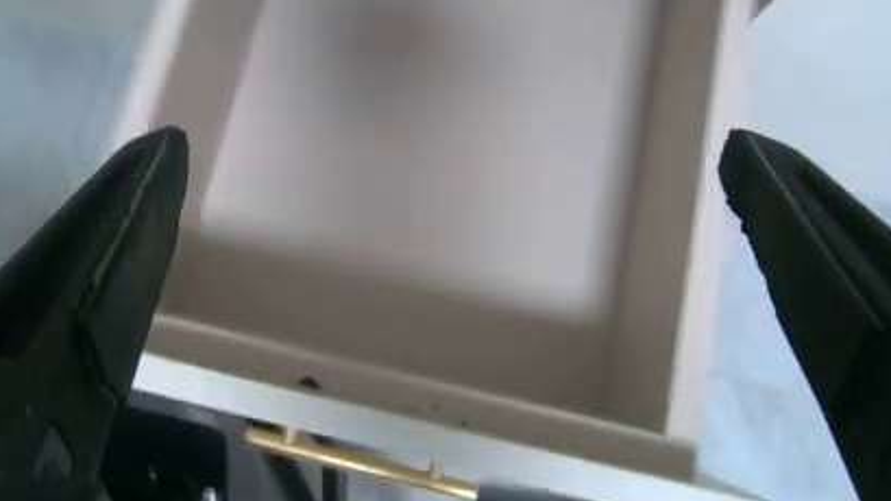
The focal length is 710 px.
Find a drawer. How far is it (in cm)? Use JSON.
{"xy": [441, 59], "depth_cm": 53.3}
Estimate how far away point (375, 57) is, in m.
0.534
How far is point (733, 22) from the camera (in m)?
0.403
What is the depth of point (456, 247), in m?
0.514
